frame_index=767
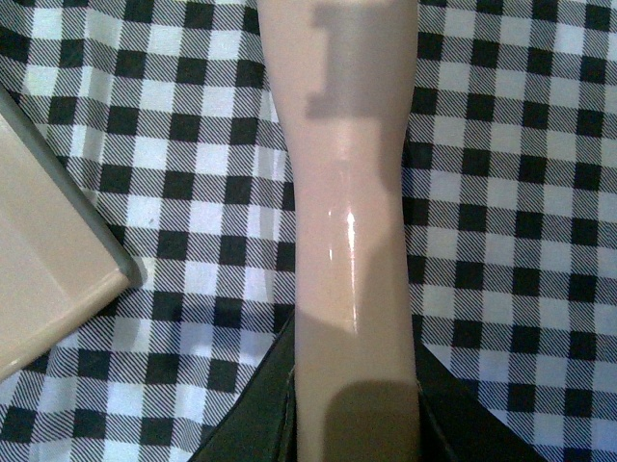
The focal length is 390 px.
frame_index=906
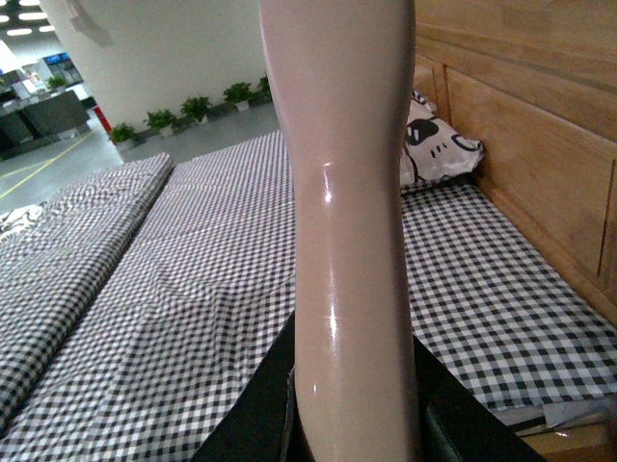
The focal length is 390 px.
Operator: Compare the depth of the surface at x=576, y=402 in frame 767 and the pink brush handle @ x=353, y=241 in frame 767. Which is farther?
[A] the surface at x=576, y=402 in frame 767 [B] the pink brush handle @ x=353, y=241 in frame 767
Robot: [A] the surface at x=576, y=402 in frame 767
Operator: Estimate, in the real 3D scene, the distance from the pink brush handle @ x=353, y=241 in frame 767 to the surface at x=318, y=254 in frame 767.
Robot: 0.7 centimeters
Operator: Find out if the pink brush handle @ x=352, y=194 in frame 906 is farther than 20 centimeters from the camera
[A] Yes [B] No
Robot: [B] No
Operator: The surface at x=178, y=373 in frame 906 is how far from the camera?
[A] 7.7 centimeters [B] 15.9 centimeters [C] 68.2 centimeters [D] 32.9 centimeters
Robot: [C] 68.2 centimeters
